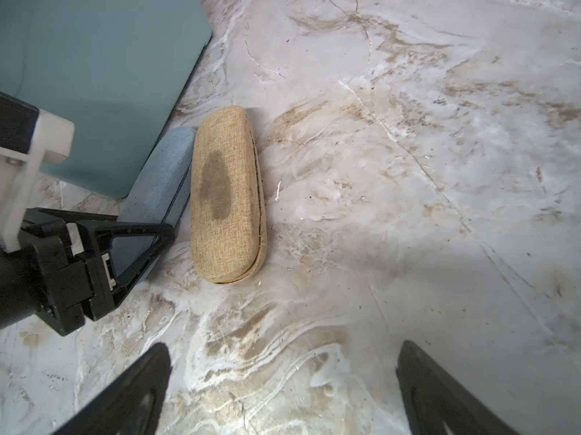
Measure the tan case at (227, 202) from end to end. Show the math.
Real span ≈ 15.2 cm
Edges: (226, 107), (229, 283)
Span in the image = √((229 - 226)² + (283 - 107)²) = 176 px
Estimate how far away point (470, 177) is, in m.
0.165
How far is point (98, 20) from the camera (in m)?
0.223
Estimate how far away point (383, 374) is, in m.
0.147
